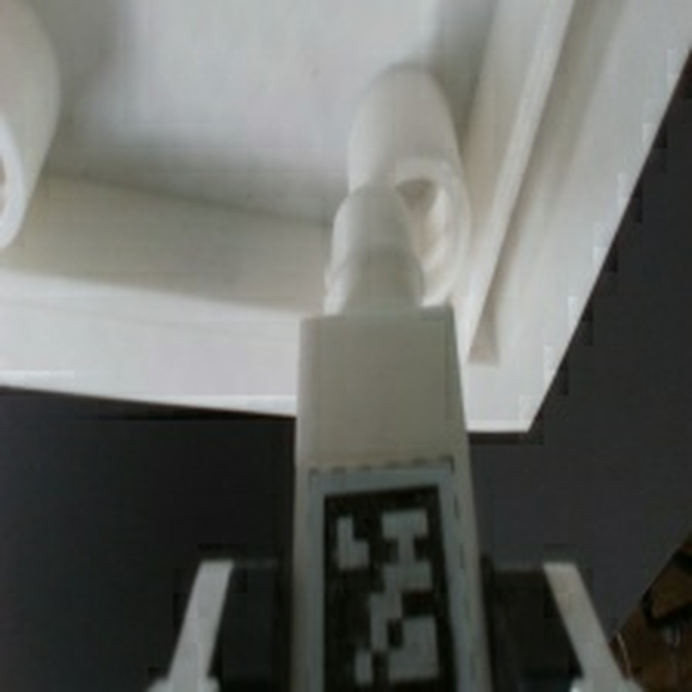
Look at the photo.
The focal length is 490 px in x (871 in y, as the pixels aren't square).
Find a panel. Give the pixel, then the depth in cm. Not visible? Then just say "null".
(186, 279), 13.8cm

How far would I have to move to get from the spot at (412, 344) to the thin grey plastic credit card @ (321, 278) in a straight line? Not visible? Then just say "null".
null

Depth reading at the held leg? Not visible? Then just say "null".
8.1cm

